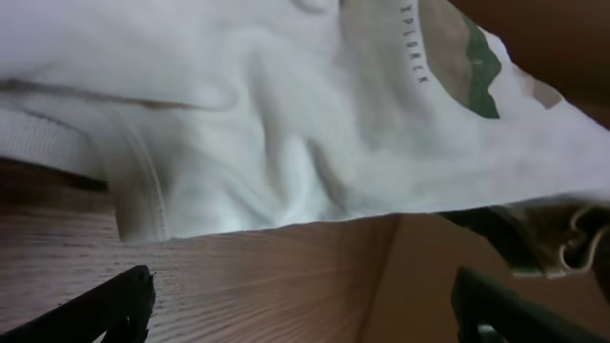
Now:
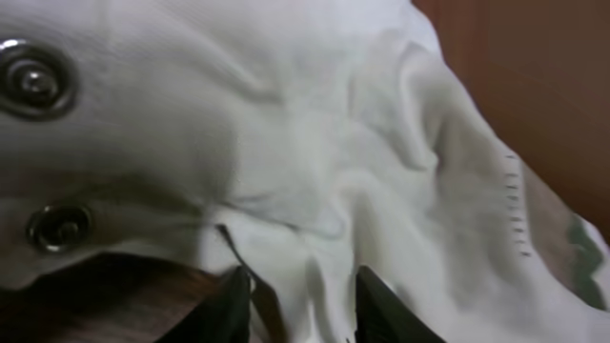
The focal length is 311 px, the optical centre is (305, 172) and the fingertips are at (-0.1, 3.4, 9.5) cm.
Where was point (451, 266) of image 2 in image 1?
[359, 111]
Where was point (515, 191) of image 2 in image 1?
[409, 13]
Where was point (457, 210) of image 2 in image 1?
[360, 48]
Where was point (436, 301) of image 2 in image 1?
[347, 149]
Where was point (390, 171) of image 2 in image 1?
[288, 21]
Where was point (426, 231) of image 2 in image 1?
[333, 80]
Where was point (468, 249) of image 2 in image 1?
[372, 88]
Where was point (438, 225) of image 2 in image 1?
[344, 71]
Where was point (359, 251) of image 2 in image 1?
[266, 117]
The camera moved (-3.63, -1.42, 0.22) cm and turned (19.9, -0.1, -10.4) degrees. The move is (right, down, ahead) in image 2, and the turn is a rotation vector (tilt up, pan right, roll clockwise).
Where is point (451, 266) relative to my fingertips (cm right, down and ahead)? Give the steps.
Match in image 1: (359, 111)
Lens distortion: small
Corrected for the turn = (359, 111) rotated by (-19.9, 0.1, 10.4) degrees = (360, 230)
Shift in x = 360 - 451 = -91 px
Pixels from centre = 360 - 305 = 55 px
Depth = (focal length * move right - pixels from centre * move ahead) / shift = (311 * (-3.63) - 55 * 0.22) / (-91) = (-1128.93 - 12.1) / (-91) = -1141.03 / (-91) = 12.5 cm
Right of the camera = (x - centre x) * depth / focal length = (451 - 305) * 12.5 / 311 = 5.9 cm
Down from the camera = (y - centre y) * depth / focal length = (266 - 172) * 12.5 / 311 = 3.8 cm
Offset = (right, down, depth) - fingertips = (5.9, 3.8, 12.5) - (-0.1, 3.4, 9.5) = (6.0, 0.4, 3.0) cm
Is that point where the fingertips would close? no
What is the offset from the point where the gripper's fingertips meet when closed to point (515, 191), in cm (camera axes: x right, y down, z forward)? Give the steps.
Match in image 1: (409, 13)
Lens distortion: small
Corrected for the turn = (409, 13) rotated by (-19.9, 0.1, 10.4) degrees = (415, 151)
Shift in x = 415 - 515 = -100 px
Pixels from centre = 415 - 305 = 110 px
Depth = (focal length * move right - pixels from centre * move ahead) / shift = (311 * (-3.63) - 110 * 0.22) / (-100) = (-1128.93 - 24.2) / (-100) = -1153.13 / (-100) = 11.5 cm
Right of the camera = (x - centre x) * depth / focal length = (515 - 305) * 11.5 / 311 = 7.8 cm
Down from the camera = (y - centre y) * depth / focal length = (191 - 172) * 11.5 / 311 = 0.7 cm
Offset = (right, down, depth) - fingertips = (7.8, 0.7, 11.5) - (-0.1, 3.4, 9.5) = (7.9, -2.7, 2.0) cm
Is that point where the fingertips would close? no
